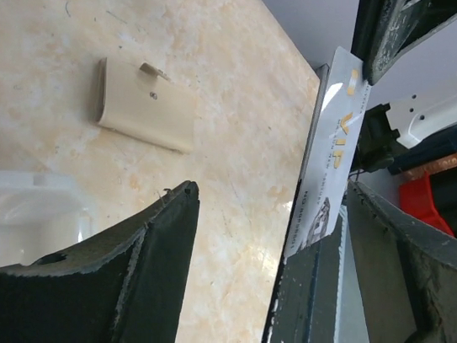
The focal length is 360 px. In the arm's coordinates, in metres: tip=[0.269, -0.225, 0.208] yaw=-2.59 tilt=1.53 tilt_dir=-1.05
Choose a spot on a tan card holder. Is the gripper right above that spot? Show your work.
Tan card holder: pixel (145, 106)
Going straight down, the gripper lands at: (73, 284)
Error right in the picture ≈ 0.010 m
Error up in the picture ≈ 0.170 m
Picture right, in the arm's axes = (cos(yaw), sin(yaw)) = (cos(-2.59), sin(-2.59)) = (-0.852, -0.524)
Picture up, in the arm's axes = (-sin(yaw), cos(yaw)) = (0.524, -0.852)
Move = error right × picture right + error up × picture up = 0.010 × (-0.852, -0.524) + 0.170 × (0.524, -0.852) = (0.081, -0.150) m
Target = tip + move = (0.269, -0.225) + (0.081, -0.150) = (0.350, -0.375) m
Length of the move = √(0.081² + (-0.150)²) = 0.170 m
Lined up (within 0.02 m)? 0.170 ≥ 0.02, so no
